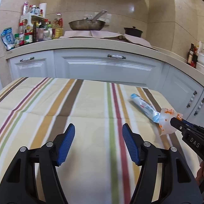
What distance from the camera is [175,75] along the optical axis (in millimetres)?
515

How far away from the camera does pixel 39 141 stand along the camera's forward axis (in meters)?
0.15

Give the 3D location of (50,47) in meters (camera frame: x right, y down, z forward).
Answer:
(-0.299, -0.318, 0.442)

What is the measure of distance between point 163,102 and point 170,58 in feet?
1.47

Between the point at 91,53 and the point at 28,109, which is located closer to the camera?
the point at 28,109

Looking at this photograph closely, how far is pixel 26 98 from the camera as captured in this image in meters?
0.25

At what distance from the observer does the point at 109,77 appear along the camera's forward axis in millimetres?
626

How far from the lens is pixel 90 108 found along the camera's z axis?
25.3cm

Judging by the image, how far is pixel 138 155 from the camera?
68 mm

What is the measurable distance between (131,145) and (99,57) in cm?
55.6

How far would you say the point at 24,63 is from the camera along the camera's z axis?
45.8 centimetres

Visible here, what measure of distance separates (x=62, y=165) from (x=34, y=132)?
0.327ft

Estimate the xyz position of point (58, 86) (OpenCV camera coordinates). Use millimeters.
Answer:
(-162, -58, 334)

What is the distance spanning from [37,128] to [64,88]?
0.598 feet

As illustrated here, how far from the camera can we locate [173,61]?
0.49 m

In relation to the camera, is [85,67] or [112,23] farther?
[112,23]

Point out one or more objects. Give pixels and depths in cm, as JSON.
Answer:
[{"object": "black pot", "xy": [133, 31], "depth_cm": 65.5}, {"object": "pan", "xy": [87, 25], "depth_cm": 54.1}]

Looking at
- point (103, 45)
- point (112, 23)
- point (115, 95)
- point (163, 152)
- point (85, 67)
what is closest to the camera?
point (163, 152)
